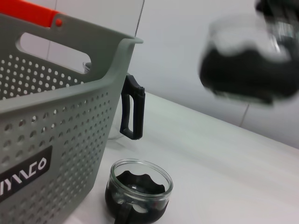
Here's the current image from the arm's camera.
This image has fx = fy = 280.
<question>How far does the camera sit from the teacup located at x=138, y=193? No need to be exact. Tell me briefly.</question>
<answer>30cm.</answer>
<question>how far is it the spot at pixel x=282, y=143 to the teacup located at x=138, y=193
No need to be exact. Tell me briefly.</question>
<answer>Around 64cm, point to point.</answer>
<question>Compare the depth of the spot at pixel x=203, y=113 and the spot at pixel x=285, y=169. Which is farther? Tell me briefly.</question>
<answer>The spot at pixel x=203, y=113 sits farther back.</answer>
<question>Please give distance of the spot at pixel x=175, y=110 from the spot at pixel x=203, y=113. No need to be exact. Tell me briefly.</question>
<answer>Close to 11cm.</answer>
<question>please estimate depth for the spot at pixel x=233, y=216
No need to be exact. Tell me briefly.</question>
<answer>Estimated at 39cm.</answer>
